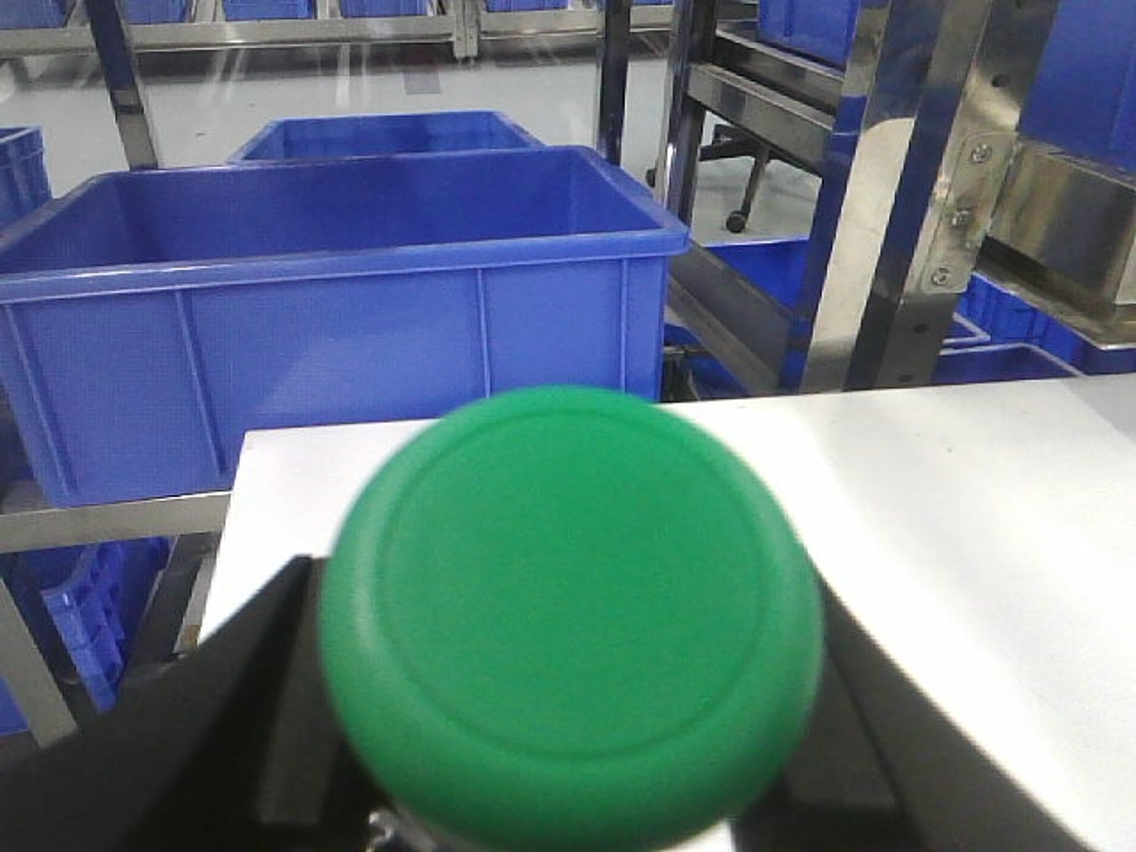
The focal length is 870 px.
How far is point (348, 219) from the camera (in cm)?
86.9
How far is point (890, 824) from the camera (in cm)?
7.1
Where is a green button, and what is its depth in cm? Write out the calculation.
Position in the image: (570, 616)
Opposite edges: (322, 620), (819, 620)
Apparent size = 819 - 322 = 497 px
True size ≈ 4.5 cm
Distance = focal length * true size / apparent size = 870 * 4.5 / 497 = 7.9 cm
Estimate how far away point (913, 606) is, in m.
0.478
